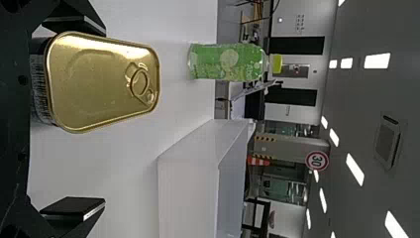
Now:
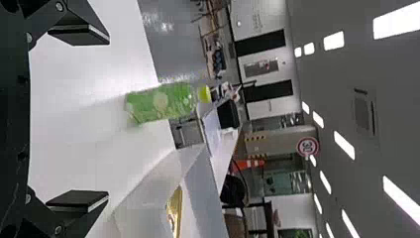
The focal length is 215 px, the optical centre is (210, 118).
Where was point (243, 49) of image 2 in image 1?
[277, 47]
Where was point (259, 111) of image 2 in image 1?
[275, 113]
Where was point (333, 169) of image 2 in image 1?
[336, 189]
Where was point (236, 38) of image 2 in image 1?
[273, 34]
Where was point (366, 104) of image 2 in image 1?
[393, 134]
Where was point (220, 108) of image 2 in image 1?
[249, 97]
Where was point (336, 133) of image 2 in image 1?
[349, 155]
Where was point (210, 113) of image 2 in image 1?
[239, 98]
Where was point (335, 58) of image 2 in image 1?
[374, 78]
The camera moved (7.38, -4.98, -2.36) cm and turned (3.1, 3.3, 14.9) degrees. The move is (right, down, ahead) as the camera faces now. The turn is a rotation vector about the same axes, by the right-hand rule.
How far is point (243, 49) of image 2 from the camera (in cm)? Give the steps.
In image 1: (277, 47)
Lens distortion: small
With the camera's turn undone = (277, 47) rotated by (-3.1, -3.3, -14.9) degrees = (244, 48)
Shift in x = 244 - 243 = 1 px, too small to triangulate
Estimated depth ≈ 839.7 cm
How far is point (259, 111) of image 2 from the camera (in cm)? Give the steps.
In image 1: (275, 113)
Lens distortion: small
With the camera's turn undone = (275, 113) rotated by (-3.1, -3.3, -14.9) degrees = (260, 110)
Shift in x = 260 - 259 = 1 px, too small to triangulate
Estimated depth ≈ 894.7 cm
